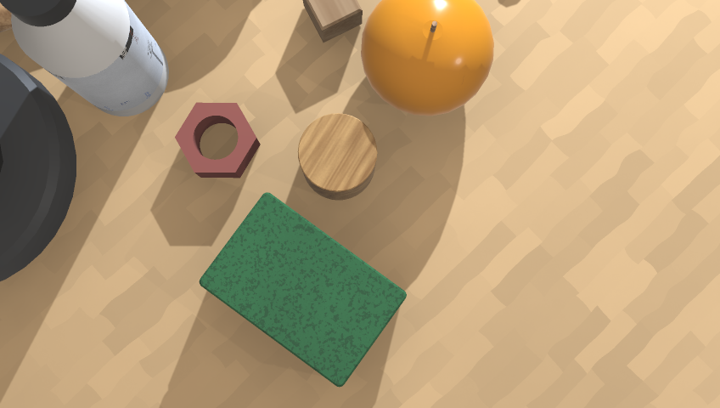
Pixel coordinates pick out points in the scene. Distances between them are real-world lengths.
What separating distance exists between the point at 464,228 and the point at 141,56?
0.644ft

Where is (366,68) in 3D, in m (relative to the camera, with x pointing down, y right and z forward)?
(-0.071, 0.003, 0.441)

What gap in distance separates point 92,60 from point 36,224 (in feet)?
0.351

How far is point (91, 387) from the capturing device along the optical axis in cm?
46.0

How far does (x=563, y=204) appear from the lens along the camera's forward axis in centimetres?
47.3

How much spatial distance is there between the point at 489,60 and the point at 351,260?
0.413ft

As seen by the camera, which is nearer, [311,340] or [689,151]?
[311,340]

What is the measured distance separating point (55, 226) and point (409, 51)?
0.215m

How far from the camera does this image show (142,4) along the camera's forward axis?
48.4cm

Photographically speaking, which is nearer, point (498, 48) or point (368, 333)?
point (368, 333)

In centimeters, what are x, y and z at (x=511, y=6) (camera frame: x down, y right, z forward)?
(-11.5, 8.8, 48.6)

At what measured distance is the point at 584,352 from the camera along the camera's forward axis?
0.464 metres

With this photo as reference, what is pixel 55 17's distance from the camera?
34.5cm

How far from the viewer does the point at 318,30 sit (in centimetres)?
47.2

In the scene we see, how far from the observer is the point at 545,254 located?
0.470m

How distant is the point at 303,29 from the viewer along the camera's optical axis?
483 millimetres
